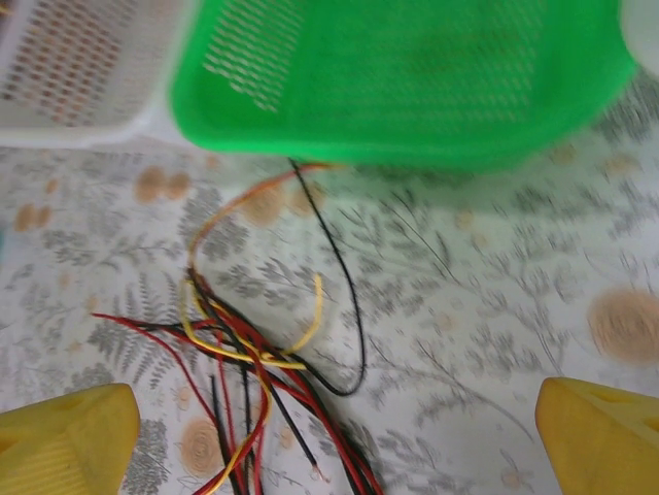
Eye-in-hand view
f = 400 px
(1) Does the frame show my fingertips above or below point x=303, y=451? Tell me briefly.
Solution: In the frame, the fingertips are above point x=303, y=451.
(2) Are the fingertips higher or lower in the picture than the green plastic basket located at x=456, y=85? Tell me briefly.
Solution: In the picture, the fingertips appear lower than the green plastic basket located at x=456, y=85.
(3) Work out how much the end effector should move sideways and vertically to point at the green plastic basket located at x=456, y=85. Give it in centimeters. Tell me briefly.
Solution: It needs 8.8cm to the right and 5.6cm up.
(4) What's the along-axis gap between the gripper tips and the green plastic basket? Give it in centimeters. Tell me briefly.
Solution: I'd say 23.3cm.
